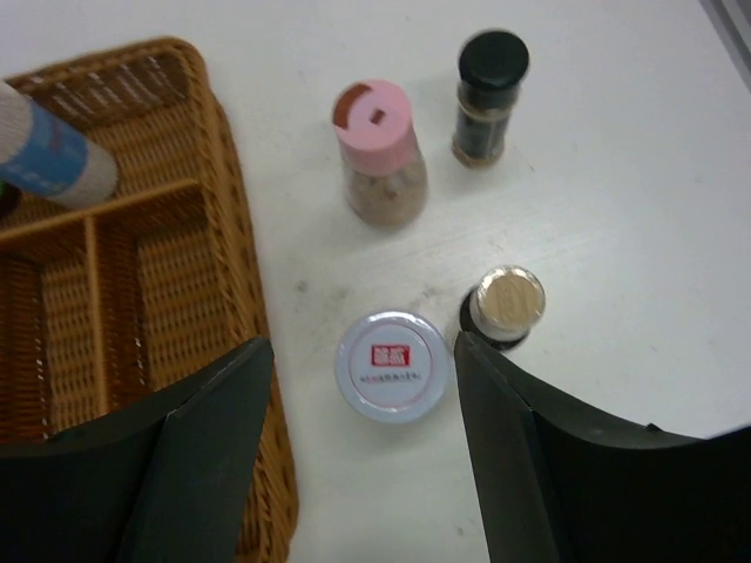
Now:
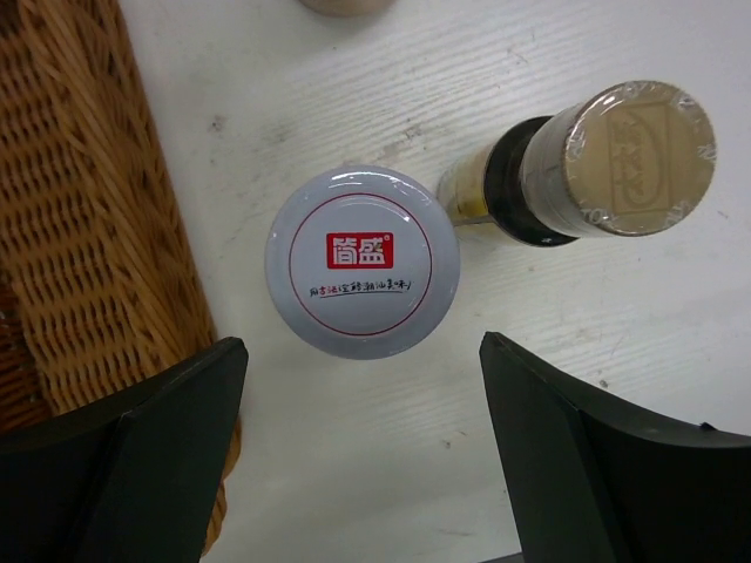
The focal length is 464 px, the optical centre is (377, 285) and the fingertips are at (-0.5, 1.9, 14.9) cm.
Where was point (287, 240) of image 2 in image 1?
[348, 349]
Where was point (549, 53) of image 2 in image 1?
[517, 244]
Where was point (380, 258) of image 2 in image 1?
[402, 360]
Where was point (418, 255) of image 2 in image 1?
[424, 358]
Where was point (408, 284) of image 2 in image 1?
[418, 376]
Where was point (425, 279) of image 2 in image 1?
[428, 373]
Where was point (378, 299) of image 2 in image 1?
[400, 385]
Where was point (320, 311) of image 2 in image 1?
[366, 391]
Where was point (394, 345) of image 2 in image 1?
[411, 414]
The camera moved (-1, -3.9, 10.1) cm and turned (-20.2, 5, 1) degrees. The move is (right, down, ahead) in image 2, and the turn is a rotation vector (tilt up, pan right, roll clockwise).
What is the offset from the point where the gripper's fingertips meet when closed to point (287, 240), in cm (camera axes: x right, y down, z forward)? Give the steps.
In image 1: (348, 349)
Lens distortion: small
With the camera's turn undone = (348, 349) rotated by (20.2, -5, -1) degrees = (306, 184)
Disparity in y = 184 - 240 = -56 px
Pixels from centre = 184 - 285 = -101 px
Depth = (focal length * move down - pixels from centre * move ahead) / disparity = (464 * (-3.9) - (-101) * 10.1) / (-56) = (-1809.6 - (-1020.1)) / (-56) = -789.5 / (-56) = 14.1 cm
Right of the camera = (x - centre x) * depth / focal length = (287 - 377) * 14.1 / 464 = -2.7 cm
Down from the camera = (y - centre y) * depth / focal length = (240 - 285) * 14.1 / 464 = -1.4 cm
Offset = (right, down, depth) - fingertips = (-2.7, -1.4, 14.1) - (-0.5, 1.9, 14.9) = (-2.2, -3.3, -0.8) cm
Between the fingers? no
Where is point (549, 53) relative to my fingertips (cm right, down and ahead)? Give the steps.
In image 1: (517, 244)
Lens distortion: small
With the camera's turn undone = (517, 244) rotated by (20.2, -5, -1) degrees = (483, 67)
Disparity in x = 483 - 549 = -66 px
Pixels from centre = 483 - 377 = 106 px
Depth = (focal length * move right - pixels from centre * move ahead) / disparity = (464 * (-1) - 106 * 10.1) / (-66) = (-464 - 1070.6) / (-66) = -1534.6 / (-66) = 23.3 cm
Right of the camera ≈ 8.7 cm
Down from the camera ≈ -11.9 cm
Offset = (right, down, depth) - fingertips = (8.7, -11.9, 23.3) - (-0.5, 1.9, 14.9) = (9.2, -13.8, 8.4) cm
Between the fingers? no
